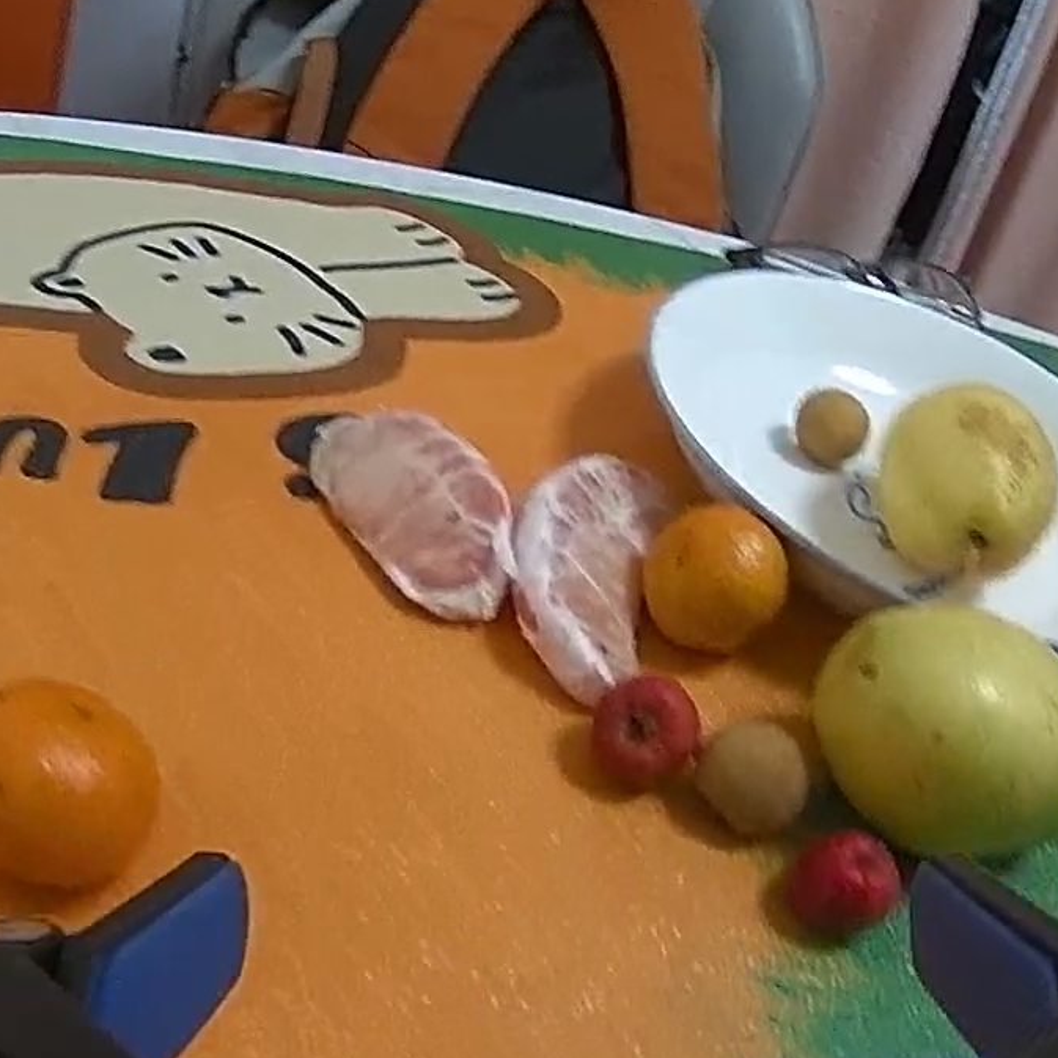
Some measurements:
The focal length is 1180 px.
Q1. Suppose the yellow pear at (969, 473) is to be moved into the orange at (716, 580)'s column of the photo. Is the needed shift toward the left?
A1. Yes.

Q2. A hand reaching in from which edge of the photo is less likely to knock the yellow pear at (969, 473), left or right?
A2. Left.

Q3. Suppose the planner mirrors the frame horizontally. Which side, right or left, holds the white plate at (755, 359)?
A3. Left.

